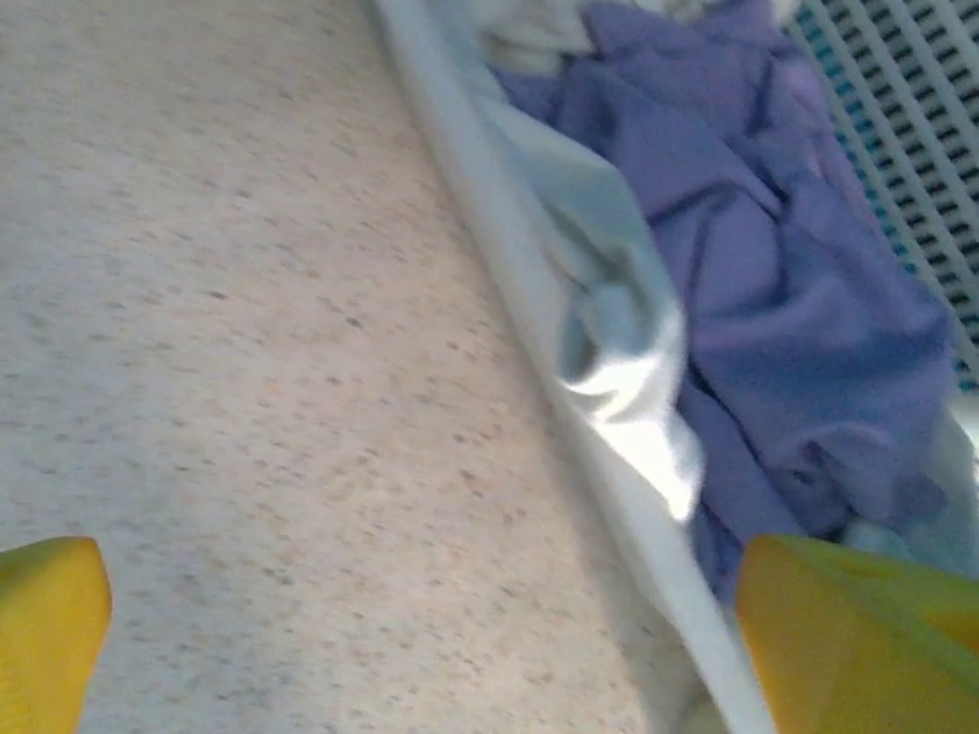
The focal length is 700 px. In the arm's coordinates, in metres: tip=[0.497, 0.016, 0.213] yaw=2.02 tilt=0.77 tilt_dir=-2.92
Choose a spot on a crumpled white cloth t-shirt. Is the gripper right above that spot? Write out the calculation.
Crumpled white cloth t-shirt: pixel (623, 346)
Going straight down, the gripper lands at: (316, 537)
Gap right in the image ≈ 0.064 m
Gap up in the image ≈ 0.048 m
Image right, in the arm's axes = (cos(yaw), sin(yaw)) = (cos(2.02), sin(2.02)) = (-0.434, 0.901)
Image up, in the arm's axes = (-sin(yaw), cos(yaw)) = (-0.901, -0.434)
Move = gap right × image right + gap up × image up = 0.064 × (-0.434, 0.901) + 0.048 × (-0.901, -0.434) = (-0.071, 0.037) m
Target = tip + move = (0.497, 0.016) + (-0.071, 0.037) = (0.426, 0.053) m
Length of the move = √((-0.071)² + 0.037²) = 0.080 m
Lined up (within 0.02 m)? 0.080 ≥ 0.02, so no
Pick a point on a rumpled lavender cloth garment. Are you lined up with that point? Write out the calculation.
Rumpled lavender cloth garment: pixel (739, 218)
Going straight down, the gripper lands at: (316, 537)
Gap right in the image ≈ 0.145 m
Gap up in the image ≈ 0.111 m
Image right, in the arm's axes = (cos(yaw), sin(yaw)) = (cos(2.02), sin(2.02)) = (-0.434, 0.901)
Image up, in the arm's axes = (-sin(yaw), cos(yaw)) = (-0.901, -0.434)
Move = gap right × image right + gap up × image up = 0.145 × (-0.434, 0.901) + 0.111 × (-0.901, -0.434) = (-0.163, 0.082) m
Target = tip + move = (0.497, 0.016) + (-0.163, 0.082) = (0.334, 0.098) m
Length of the move = √((-0.163)² + 0.082²) = 0.182 m
Lined up (within 0.02 m)? 0.182 ≥ 0.02, so no
